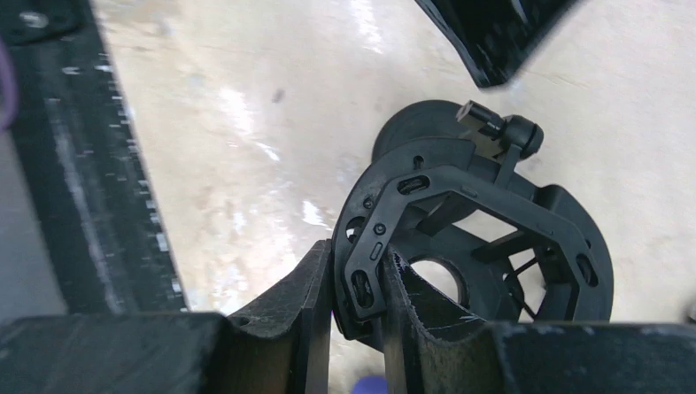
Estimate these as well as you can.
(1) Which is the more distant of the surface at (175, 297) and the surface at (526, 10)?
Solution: The surface at (175, 297)
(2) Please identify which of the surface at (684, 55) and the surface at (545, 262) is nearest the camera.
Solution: The surface at (545, 262)
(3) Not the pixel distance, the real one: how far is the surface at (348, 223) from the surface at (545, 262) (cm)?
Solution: 7.4 cm
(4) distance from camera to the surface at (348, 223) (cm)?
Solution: 13.1 cm
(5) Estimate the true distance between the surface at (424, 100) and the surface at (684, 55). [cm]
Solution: 23.1 cm
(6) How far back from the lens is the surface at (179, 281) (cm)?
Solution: 36.8 cm
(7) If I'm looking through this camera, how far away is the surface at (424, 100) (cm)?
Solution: 33.4 cm
